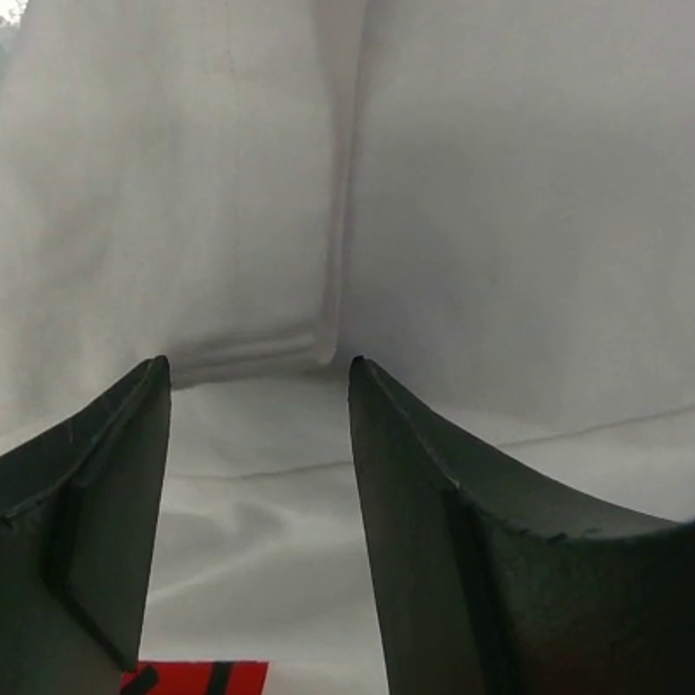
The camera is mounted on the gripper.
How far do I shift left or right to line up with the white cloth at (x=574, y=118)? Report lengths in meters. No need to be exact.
0.06 meters right

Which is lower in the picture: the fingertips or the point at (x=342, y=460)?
the point at (x=342, y=460)

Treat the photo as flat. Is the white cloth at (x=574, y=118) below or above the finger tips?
above

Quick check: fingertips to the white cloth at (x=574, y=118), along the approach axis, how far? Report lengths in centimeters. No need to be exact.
2 centimeters

